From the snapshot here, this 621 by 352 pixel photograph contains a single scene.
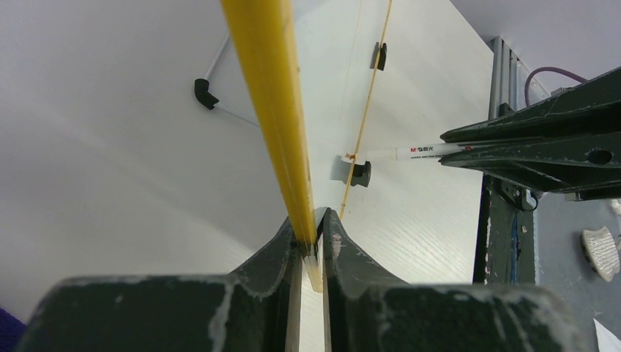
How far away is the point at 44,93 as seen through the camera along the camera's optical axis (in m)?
0.193

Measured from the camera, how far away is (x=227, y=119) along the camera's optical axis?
0.843ft

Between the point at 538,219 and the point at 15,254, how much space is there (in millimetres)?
640

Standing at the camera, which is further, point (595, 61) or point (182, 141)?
point (595, 61)

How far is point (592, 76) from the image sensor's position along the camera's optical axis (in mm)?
680

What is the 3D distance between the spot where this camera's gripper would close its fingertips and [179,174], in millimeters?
122

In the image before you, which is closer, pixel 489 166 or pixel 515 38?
pixel 489 166

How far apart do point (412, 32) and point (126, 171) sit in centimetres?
42.8

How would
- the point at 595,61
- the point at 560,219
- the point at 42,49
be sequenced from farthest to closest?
the point at 595,61
the point at 560,219
the point at 42,49

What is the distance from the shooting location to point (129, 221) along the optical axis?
0.652ft

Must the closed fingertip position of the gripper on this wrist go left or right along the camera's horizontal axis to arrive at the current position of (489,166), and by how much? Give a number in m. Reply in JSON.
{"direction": "right", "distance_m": 0.118}

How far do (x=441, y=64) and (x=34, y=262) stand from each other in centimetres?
51.9

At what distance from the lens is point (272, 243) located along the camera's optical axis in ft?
0.332

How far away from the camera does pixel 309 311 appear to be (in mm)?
90

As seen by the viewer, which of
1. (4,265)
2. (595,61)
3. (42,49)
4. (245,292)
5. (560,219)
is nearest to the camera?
(245,292)

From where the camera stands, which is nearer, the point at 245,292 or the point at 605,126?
the point at 245,292

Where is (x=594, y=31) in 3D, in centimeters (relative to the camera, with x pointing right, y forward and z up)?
(54.5, 61.3, 28.5)

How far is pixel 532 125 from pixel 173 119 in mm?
238

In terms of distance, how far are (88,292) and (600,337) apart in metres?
0.740

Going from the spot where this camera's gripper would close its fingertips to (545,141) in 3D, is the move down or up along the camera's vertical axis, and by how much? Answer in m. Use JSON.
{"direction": "up", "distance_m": 0.040}

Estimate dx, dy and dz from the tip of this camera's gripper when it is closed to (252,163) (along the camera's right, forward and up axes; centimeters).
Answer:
(-5.0, 10.9, 2.9)

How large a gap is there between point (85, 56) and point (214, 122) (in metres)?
0.093

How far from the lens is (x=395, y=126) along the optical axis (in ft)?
1.234

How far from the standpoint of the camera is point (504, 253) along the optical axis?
425mm

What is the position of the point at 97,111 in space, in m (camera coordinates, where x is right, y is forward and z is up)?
(-0.144, 0.206, 0.043)

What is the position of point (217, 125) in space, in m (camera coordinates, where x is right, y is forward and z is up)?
(-0.078, 0.251, 0.041)

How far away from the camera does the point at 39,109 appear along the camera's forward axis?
18.9 centimetres
